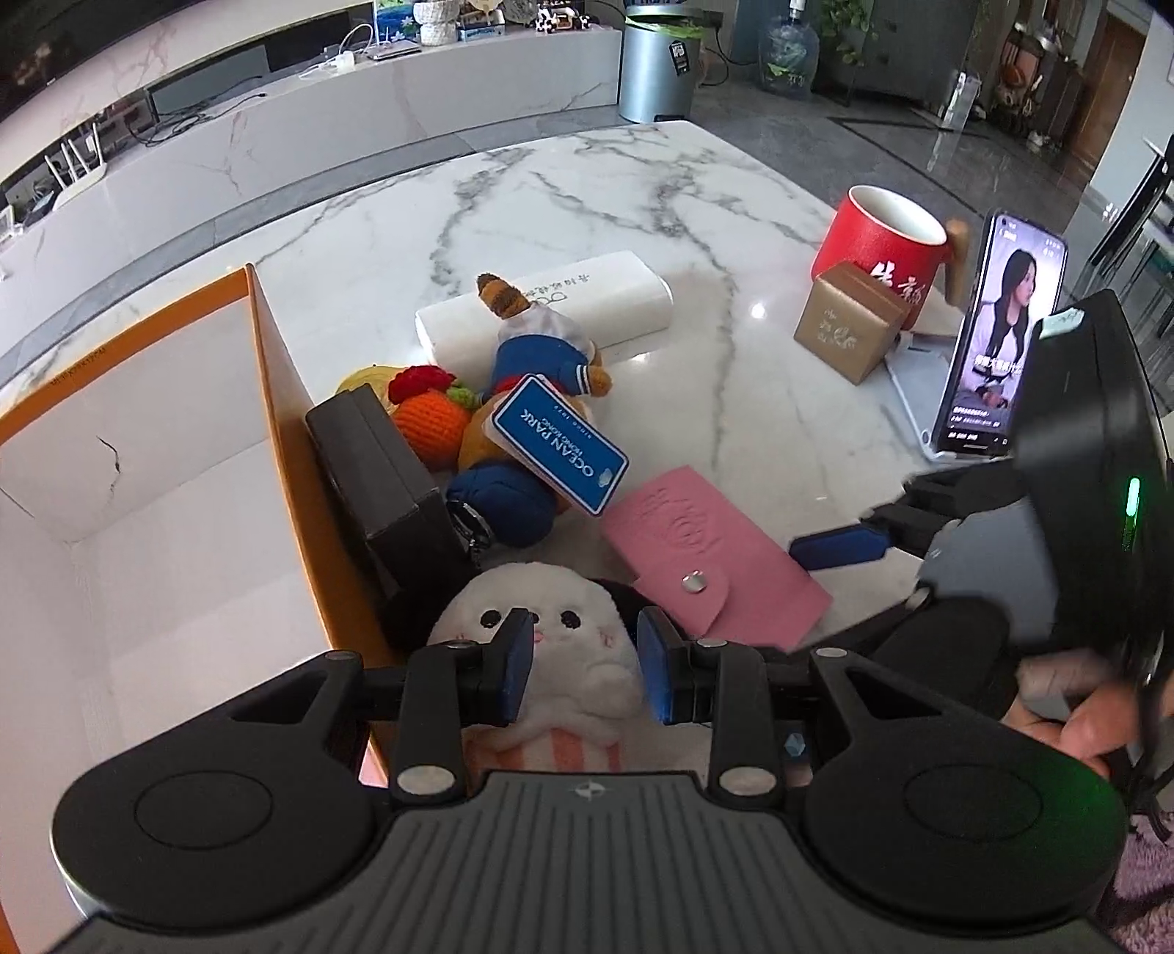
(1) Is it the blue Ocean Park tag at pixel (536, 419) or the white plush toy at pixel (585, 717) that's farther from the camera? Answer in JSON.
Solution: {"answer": "blue Ocean Park tag"}
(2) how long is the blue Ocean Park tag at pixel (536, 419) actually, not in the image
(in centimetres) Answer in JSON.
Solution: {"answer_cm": 6.0}
